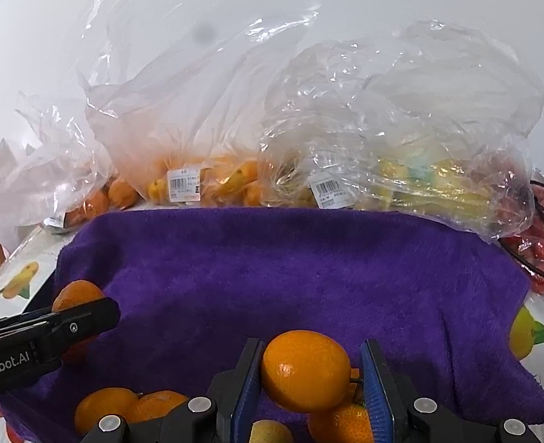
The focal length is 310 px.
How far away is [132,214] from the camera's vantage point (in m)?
0.28

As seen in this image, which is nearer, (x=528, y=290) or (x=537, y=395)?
(x=537, y=395)

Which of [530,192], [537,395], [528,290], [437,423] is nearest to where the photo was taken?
[437,423]

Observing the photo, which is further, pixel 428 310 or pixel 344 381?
pixel 428 310

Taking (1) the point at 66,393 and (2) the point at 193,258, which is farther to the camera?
(2) the point at 193,258

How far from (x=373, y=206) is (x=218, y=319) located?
147 millimetres

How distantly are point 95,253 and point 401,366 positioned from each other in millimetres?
262

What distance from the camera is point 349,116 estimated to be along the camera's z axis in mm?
206

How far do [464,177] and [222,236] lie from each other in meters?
0.19

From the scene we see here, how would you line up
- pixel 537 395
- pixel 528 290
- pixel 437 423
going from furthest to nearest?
pixel 528 290, pixel 537 395, pixel 437 423

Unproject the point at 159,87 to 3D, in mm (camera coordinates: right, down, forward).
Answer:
(-69, -82, 163)

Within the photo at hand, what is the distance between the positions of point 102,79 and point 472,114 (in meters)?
0.22

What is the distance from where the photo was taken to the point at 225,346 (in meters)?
0.18

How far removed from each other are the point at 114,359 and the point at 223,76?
0.22 m

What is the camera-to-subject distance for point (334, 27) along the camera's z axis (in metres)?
0.31

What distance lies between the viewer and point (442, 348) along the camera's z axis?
5.64 inches

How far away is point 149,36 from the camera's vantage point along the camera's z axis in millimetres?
359

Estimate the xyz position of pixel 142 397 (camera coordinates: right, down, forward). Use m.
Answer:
(-0.069, 0.084, 0.125)

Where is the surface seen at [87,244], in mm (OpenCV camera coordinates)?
(-172, 14, 246)

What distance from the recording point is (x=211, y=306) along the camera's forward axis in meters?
0.21

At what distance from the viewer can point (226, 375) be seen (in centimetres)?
8.8

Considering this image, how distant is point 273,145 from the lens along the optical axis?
0.834ft

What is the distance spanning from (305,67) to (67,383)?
27.4cm
